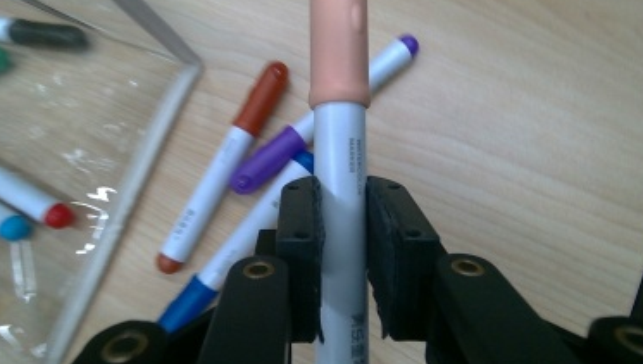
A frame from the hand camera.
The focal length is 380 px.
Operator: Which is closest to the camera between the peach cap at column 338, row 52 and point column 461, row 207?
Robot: That would be the peach cap at column 338, row 52.
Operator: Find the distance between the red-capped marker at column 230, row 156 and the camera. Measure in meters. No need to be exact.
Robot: That's 0.21 m.
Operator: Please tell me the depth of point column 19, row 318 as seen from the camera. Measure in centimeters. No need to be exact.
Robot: Maybe 21 cm.
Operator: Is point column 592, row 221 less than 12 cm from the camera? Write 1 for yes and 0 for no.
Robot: 0
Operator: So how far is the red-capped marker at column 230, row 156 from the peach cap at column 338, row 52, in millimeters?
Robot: I get 119 mm.
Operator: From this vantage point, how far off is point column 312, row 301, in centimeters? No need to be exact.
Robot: 8 cm, roughly.
